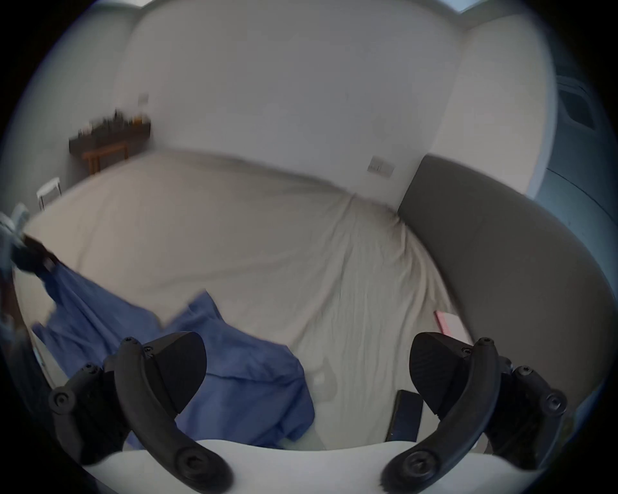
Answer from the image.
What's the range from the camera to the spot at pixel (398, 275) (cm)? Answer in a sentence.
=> The camera depth at the spot at pixel (398, 275) is 58.9 cm.
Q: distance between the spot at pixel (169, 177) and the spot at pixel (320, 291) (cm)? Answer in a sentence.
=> The Euclidean distance from the spot at pixel (169, 177) to the spot at pixel (320, 291) measures 85.5 cm.
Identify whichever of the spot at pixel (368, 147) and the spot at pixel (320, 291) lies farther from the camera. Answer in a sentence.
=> Of the spot at pixel (368, 147) and the spot at pixel (320, 291), the one farther from the camera is the spot at pixel (368, 147).
